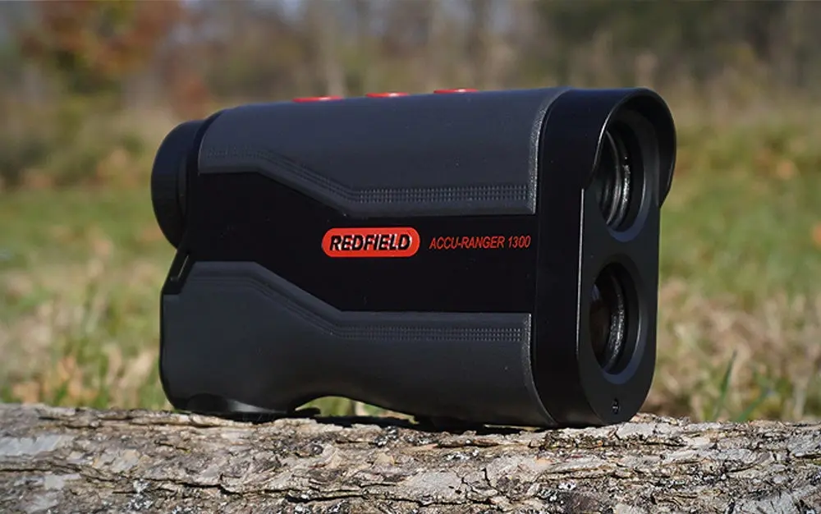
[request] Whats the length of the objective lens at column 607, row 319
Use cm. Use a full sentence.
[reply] In the real world, the longest dimension of the objective lens at column 607, row 319 is about 2 cm.
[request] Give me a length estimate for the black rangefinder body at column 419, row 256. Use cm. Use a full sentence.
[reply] The maximum extent of the black rangefinder body at column 419, row 256 is roughly 11 cm.
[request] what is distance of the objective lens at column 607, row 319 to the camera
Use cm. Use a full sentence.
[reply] In camera coordinates, the objective lens at column 607, row 319 has a depth of 37 cm.
